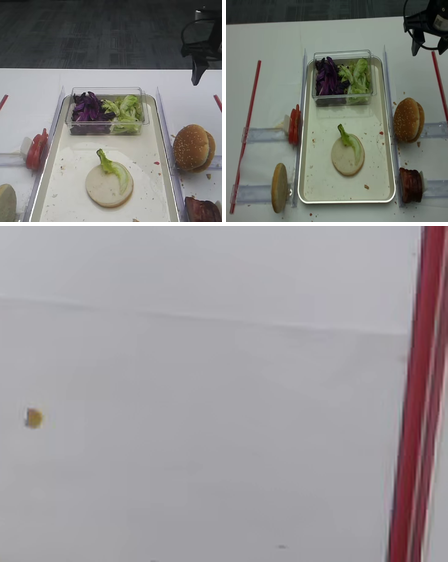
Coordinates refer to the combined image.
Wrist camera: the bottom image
### How far off is pixel 239,311 from whoever took this picture?
A. 47.8 cm B. 24.9 cm
B.

### Is pixel 361,461 at less than 50 cm from the camera?
A. No B. Yes
B.

### What distance separates pixel 26,441 from the camera?
A. 25.2 cm B. 16.4 cm
A.

### Please give distance of pixel 239,311 from pixel 264,456.
A. 4.6 cm B. 2.5 cm C. 8.5 cm
A.

### How far from pixel 26,441 is pixel 109,272?
A. 5.9 cm B. 14.4 cm C. 3.8 cm D. 9.2 cm
A.

### Say the depth of pixel 264,456.
A. 55.6 cm B. 254.3 cm C. 118.9 cm D. 26.0 cm
D.

